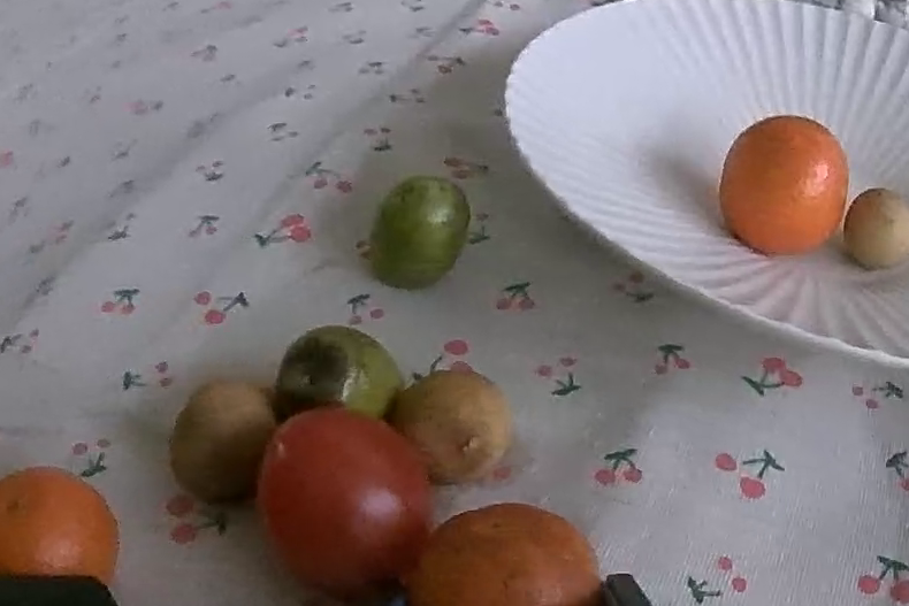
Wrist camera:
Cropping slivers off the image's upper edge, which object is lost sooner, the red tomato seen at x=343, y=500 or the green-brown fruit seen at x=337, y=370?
the green-brown fruit
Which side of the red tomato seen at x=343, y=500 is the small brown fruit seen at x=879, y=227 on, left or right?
right
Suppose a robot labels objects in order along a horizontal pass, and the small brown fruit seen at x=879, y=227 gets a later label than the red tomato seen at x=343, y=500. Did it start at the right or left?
left
